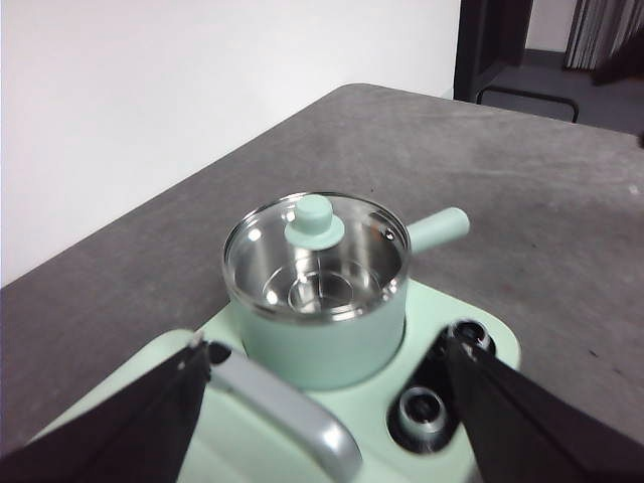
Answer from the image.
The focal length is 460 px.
Input: sideways offset the lid at column 314, row 272 vs gripper
Measure in inches.
Output: Left: 0.6 in.
Input: Can you tell how far the lid at column 314, row 272 is from the camera (inches)?
Output: ~17.3 in.
